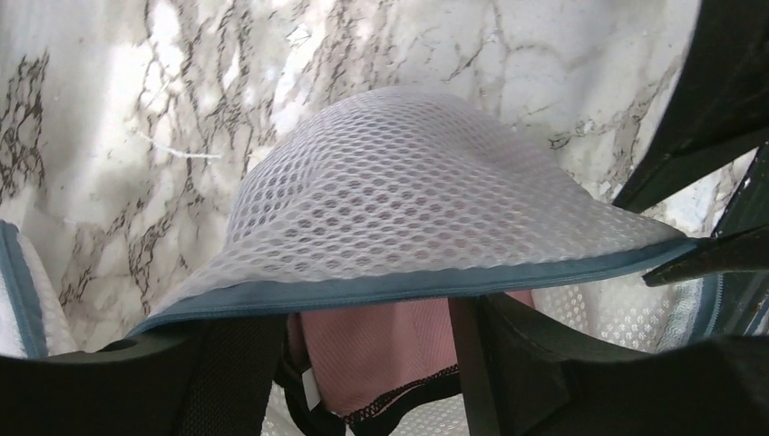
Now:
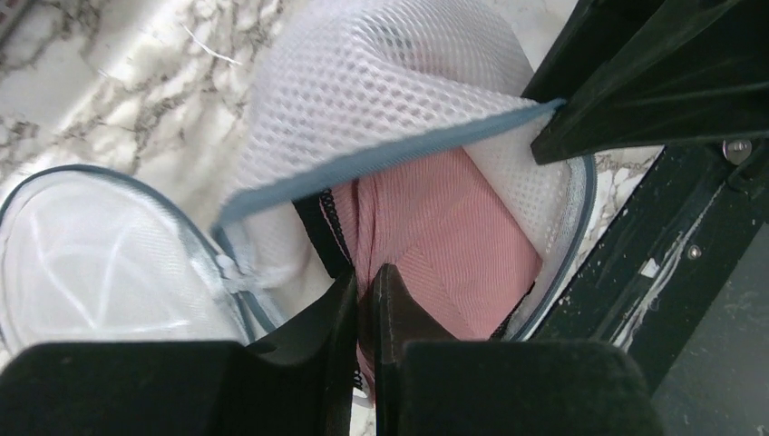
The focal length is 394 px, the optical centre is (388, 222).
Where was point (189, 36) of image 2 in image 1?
[149, 143]
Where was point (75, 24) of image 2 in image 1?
[17, 175]
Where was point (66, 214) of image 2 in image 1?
hidden
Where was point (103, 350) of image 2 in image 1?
on the gripper
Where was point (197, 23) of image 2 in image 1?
[151, 123]
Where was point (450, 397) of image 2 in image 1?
on the gripper
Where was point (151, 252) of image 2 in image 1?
hidden
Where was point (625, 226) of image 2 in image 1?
[748, 201]
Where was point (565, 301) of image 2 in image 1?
hidden
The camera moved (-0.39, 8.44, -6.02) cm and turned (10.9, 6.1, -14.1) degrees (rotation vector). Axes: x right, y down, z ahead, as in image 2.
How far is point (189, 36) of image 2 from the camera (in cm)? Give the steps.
In image 1: (149, 143)
Lens distortion: small
With the camera's turn undone = (149, 143) rotated by (-10.9, -6.1, 14.1) degrees = (117, 153)
Shift in y = 153 - 36 = 117 px
Pixels from centre = 153 - 222 = -69 px
Depth = (focal length × move down - pixels from centre × move ahead) / shift = (394 × 8.44 - (-69) × (-6.02)) / 117 = (3325.36 - 415.38) / 117 = 2909.98 / 117 = 24.9 cm
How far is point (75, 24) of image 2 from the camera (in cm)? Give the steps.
In image 1: (17, 175)
Lens distortion: small
With the camera's turn undone = (17, 175) rotated by (-10.9, -6.1, 14.1) degrees = (-42, 147)
Shift in y = 147 - 24 = 123 px
Pixels from centre = 147 - 222 = -75 px
Depth = (focal length × move down - pixels from centre × move ahead) / shift = (394 × 8.44 - (-75) × (-6.02)) / 123 = (3325.36 - 451.5) / 123 = 2873.86 / 123 = 23.4 cm
